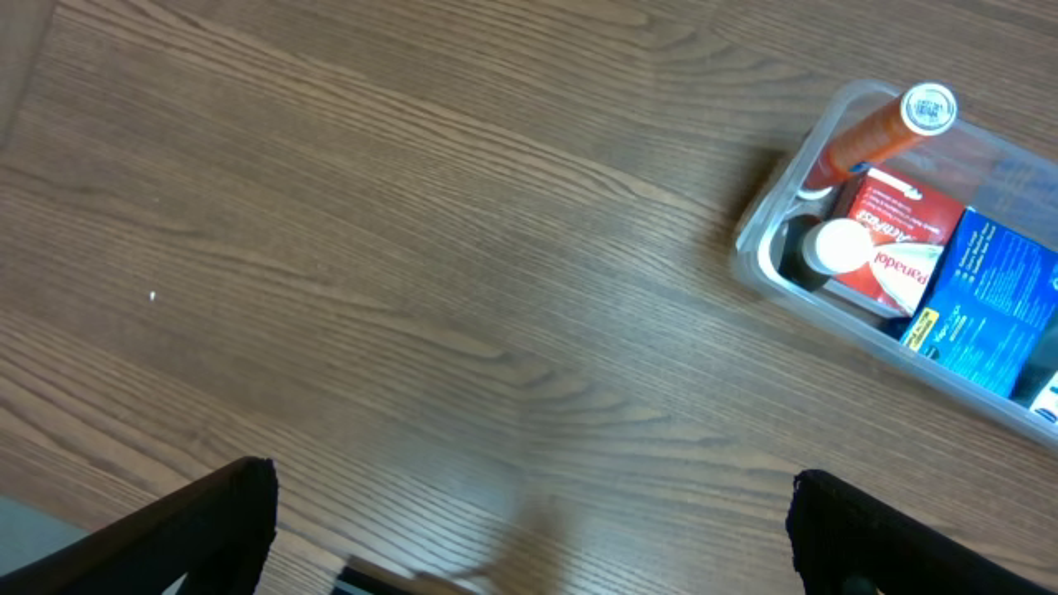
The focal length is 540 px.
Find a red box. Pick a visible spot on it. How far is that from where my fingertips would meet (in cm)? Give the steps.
Where the fingertips would meet: at (525, 489), depth ≈ 9.5 cm
Red box: at (910, 214), depth ≈ 36.6 cm
Ahead = object depth - fingertip depth = 36.6 - 9.5 = 27.1 cm
Right of the fingertips ≈ 26.1 cm
Down from the fingertips ≈ -9.3 cm
Total distance = √(ahead² + right² + down²) = √(27.1² + 26.1² + (-9.3)²) = 38.8 cm
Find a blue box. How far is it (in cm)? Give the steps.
Position in the image: (986, 311)
Edge pixels: (953, 371), (1023, 236)
Size in pixels = √((1023 - 953)² + (371 - 236)²) = 152 px
True size ≈ 10.4 cm
Distance = focal length × true size / size in pixels = 540 × 10.4 / 152 = 36.9 cm
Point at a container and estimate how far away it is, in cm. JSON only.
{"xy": [976, 166], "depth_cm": 33.3}
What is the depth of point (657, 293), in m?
0.409
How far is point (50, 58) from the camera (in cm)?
44.3
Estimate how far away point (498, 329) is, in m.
0.416
